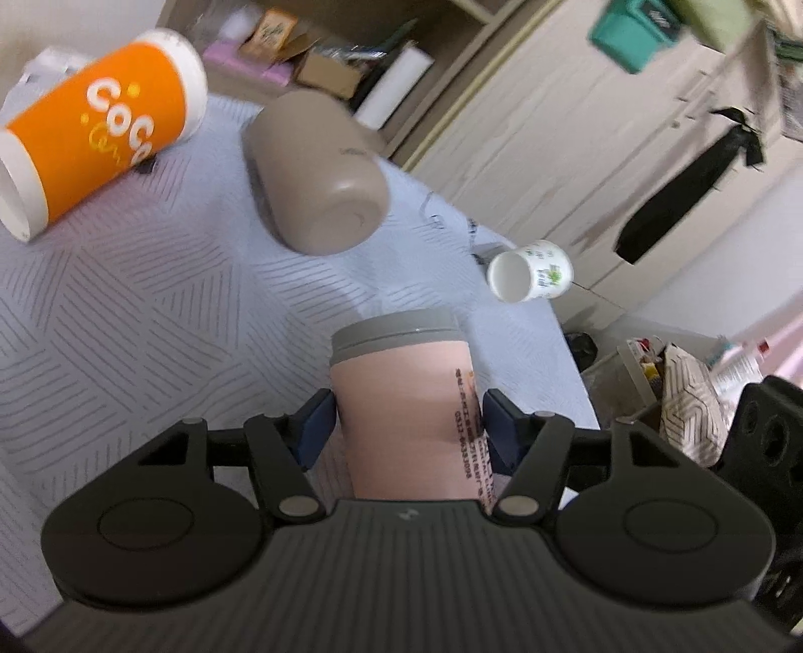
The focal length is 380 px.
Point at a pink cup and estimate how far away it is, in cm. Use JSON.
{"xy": [402, 402], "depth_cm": 12.6}
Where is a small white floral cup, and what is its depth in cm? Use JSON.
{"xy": [530, 271], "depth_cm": 35.1}
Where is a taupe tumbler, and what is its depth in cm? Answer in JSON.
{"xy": [321, 176], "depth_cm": 19.6}
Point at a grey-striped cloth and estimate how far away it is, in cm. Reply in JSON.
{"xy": [126, 312], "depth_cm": 14.3}
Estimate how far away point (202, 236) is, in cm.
19.5
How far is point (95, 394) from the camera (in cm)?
11.4
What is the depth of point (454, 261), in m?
0.36
